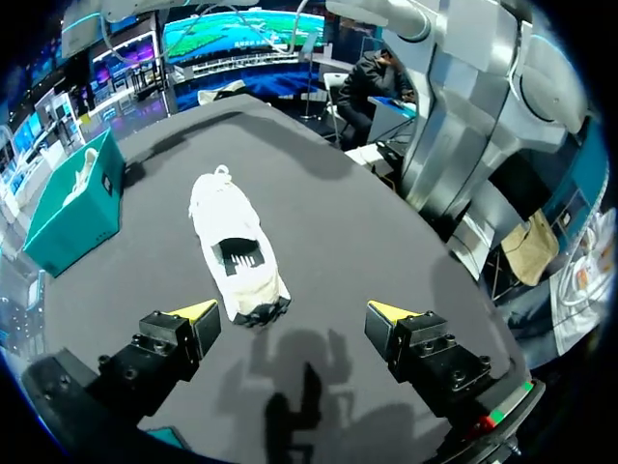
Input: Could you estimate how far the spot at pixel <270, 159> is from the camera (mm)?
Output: 483 mm
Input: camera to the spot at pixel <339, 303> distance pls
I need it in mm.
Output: 291 mm
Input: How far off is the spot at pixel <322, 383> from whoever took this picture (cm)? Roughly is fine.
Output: 22 cm
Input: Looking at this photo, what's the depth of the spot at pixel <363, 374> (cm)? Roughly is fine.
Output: 23 cm
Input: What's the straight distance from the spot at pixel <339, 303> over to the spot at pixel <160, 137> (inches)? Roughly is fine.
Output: 30 in
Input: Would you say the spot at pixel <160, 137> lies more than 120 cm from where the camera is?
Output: no
